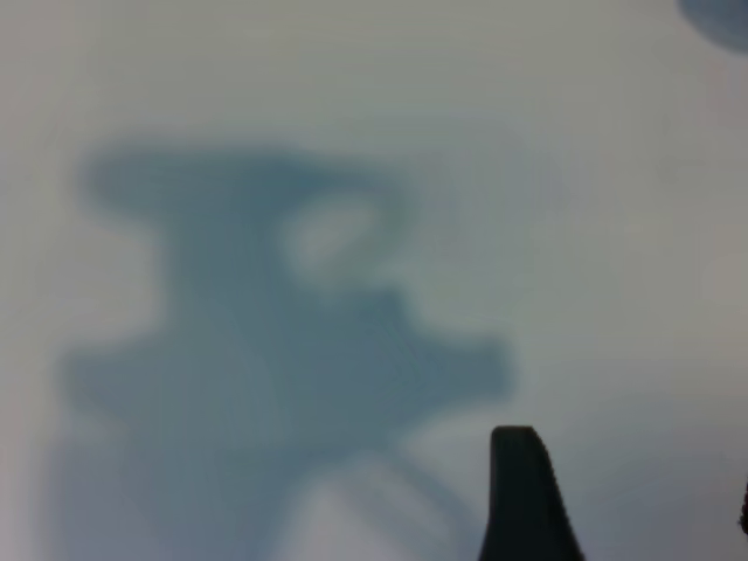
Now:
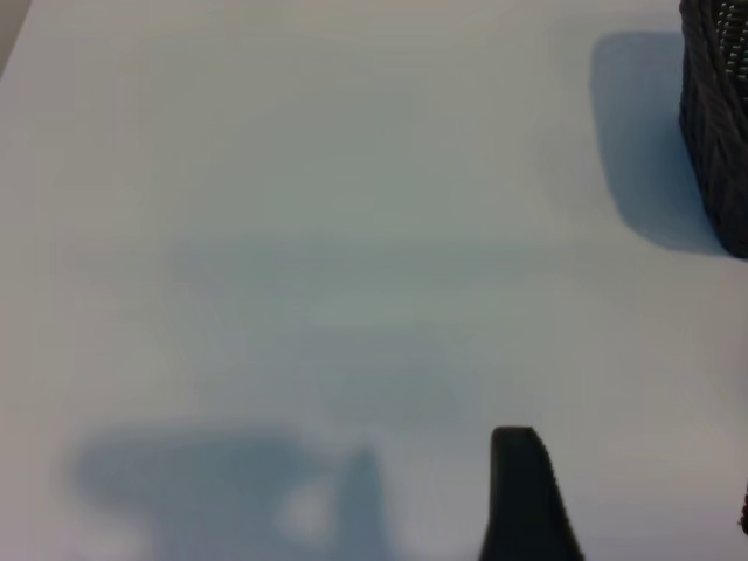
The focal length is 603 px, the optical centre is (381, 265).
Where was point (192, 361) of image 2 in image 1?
[163, 254]
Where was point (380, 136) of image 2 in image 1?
out of view
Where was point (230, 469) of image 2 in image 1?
[216, 379]
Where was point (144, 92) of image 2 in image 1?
out of view
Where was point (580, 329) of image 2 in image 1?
[623, 215]
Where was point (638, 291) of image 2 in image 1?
[700, 166]
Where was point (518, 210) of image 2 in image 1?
[562, 54]
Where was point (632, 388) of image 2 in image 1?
[677, 288]
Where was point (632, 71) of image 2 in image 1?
out of view
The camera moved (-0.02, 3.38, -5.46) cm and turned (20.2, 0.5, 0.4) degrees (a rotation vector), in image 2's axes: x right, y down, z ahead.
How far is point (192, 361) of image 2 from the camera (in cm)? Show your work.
In image 1: (163, 254)
Lens distortion: small
With the camera's turn undone = (163, 254) rotated by (-20.2, -0.5, -0.4) degrees = (145, 476)
Parallax in y = 476 - 361 = 115 px
Pixels from centre = 476 - 265 = 211 px
Depth = (focal length × move down - pixels from centre × move ahead) / parallax = (603 × 3.38 - 211 × (-5.46)) / 115 = (2038.14 - (-1152.06)) / 115 = 3190.2 / 115 = 27.7 cm
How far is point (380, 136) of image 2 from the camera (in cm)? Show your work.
In image 1: out of view, so can't triangulate
Depth ≈ 35.1 cm
